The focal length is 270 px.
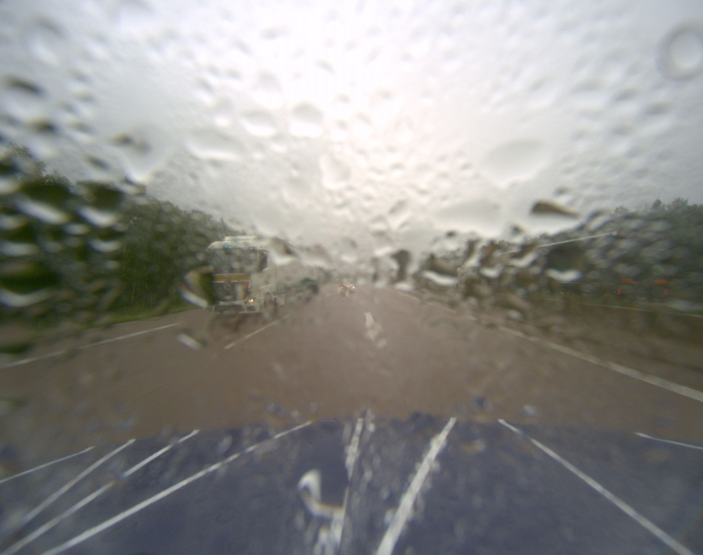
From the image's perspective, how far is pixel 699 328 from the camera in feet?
13.1

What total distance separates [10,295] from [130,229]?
55.7 feet

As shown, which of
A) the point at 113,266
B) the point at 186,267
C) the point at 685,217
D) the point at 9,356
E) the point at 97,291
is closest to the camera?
the point at 9,356

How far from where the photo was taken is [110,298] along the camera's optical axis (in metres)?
27.8

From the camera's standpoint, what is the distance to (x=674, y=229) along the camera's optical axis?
11.1 meters

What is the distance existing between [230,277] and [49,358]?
5.91 meters

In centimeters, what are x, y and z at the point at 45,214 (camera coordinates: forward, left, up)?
(2418, 2574, 533)

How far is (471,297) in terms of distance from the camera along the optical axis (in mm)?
12338

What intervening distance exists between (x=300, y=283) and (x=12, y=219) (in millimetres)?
21842

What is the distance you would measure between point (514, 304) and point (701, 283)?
9170 mm

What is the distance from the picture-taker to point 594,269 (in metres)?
14.5

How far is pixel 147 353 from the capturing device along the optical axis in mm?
6922

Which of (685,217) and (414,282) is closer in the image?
(685,217)

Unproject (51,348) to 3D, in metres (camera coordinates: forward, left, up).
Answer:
(7.95, 8.38, -1.98)

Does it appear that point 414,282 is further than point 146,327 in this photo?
Yes

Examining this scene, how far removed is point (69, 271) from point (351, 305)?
26880 mm

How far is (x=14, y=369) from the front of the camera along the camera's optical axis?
590cm

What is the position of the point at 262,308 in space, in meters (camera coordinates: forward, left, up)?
(12.67, 4.05, -1.44)

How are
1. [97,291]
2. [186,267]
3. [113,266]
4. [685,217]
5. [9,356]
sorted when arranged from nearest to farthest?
[9,356], [685,217], [97,291], [113,266], [186,267]

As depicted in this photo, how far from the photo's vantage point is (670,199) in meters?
11.1

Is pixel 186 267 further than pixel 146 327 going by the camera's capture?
Yes

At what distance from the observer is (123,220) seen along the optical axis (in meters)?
33.0

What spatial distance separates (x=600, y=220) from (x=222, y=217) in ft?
291
